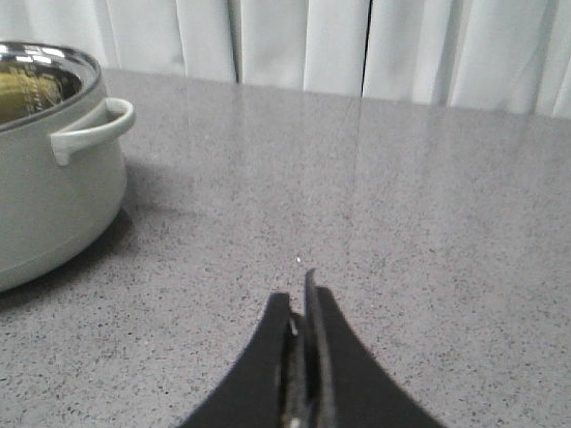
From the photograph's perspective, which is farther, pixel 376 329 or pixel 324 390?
pixel 376 329

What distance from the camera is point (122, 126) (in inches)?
14.49

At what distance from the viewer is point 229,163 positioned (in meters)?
0.582

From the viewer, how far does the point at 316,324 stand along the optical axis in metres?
0.096

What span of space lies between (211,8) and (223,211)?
39.9 cm

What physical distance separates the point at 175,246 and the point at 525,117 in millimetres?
529

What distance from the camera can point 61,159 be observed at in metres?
0.361

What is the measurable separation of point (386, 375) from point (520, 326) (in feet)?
1.108

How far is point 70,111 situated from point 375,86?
1.642 feet

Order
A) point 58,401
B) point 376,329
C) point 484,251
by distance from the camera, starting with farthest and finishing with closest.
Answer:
point 484,251
point 376,329
point 58,401

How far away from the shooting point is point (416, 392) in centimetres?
32.7

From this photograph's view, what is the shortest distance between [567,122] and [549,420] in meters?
0.512

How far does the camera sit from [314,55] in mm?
755

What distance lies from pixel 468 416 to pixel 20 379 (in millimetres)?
279

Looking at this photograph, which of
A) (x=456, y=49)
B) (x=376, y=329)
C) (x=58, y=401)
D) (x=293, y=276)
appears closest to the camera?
(x=58, y=401)

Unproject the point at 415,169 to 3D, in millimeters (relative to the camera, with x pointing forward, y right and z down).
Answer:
(577, 147, -51)

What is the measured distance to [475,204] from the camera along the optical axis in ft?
1.689

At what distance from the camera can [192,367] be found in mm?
342

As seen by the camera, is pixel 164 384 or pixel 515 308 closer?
pixel 164 384

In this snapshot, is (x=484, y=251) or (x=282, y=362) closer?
(x=282, y=362)

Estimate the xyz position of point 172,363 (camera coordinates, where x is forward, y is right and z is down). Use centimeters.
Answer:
(34.4, -7.4, 9.8)

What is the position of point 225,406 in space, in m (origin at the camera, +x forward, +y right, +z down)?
(0.073, -0.008, 0.027)

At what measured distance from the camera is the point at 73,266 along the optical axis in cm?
42.5
